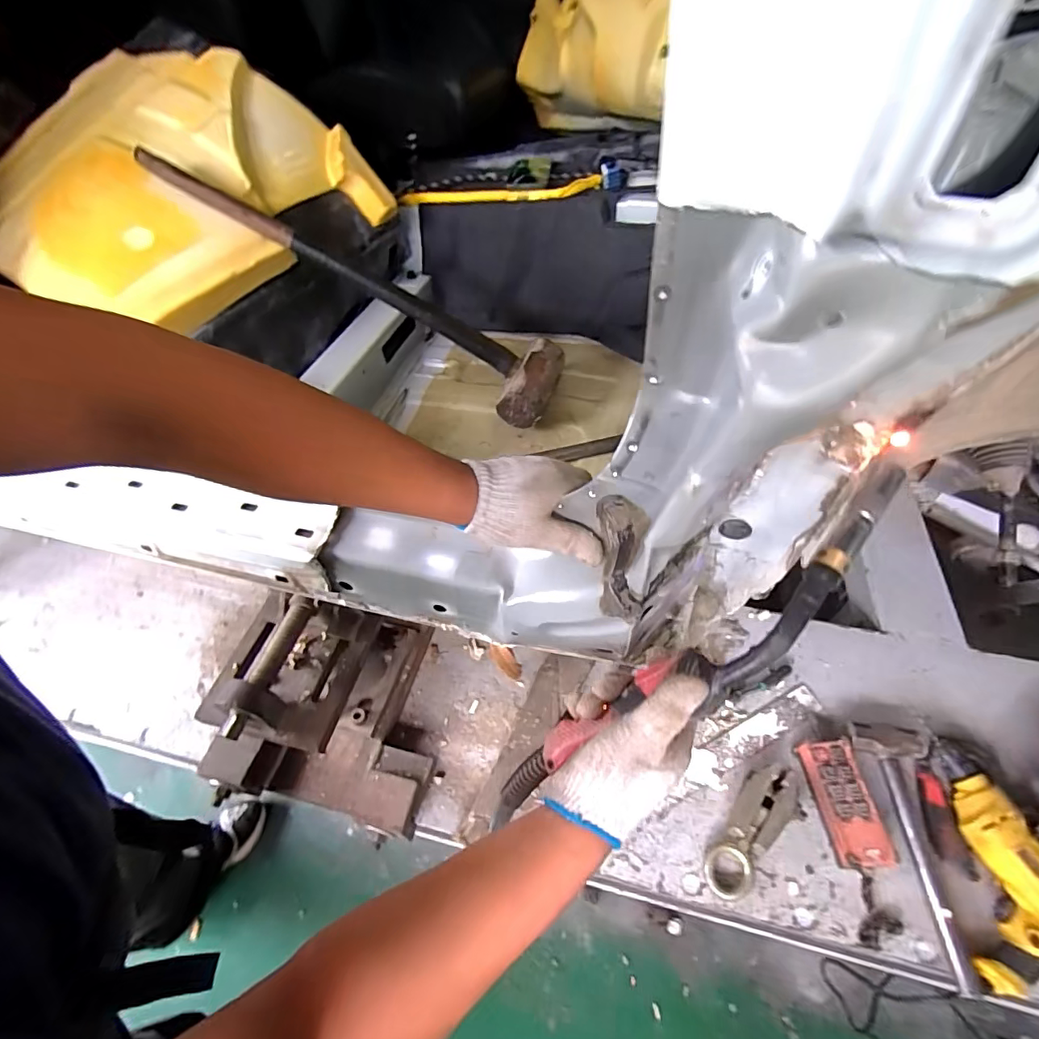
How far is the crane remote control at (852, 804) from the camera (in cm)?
75.2
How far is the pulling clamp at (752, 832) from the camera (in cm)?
73.1
